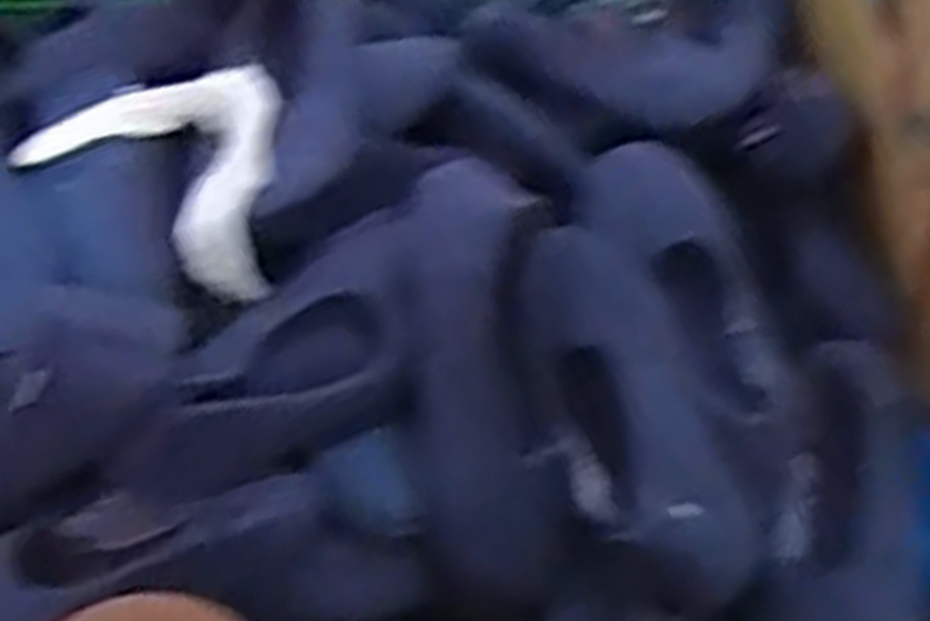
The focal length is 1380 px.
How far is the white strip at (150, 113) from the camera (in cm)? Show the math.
Edges: (8, 163), (274, 163)
Physical size ~ 17.0 cm
Apparent size = 274 - 8 = 266 px
Distance = focal length * physical size / apparent size = 1380 * 17.0 / 266 = 88.2 cm
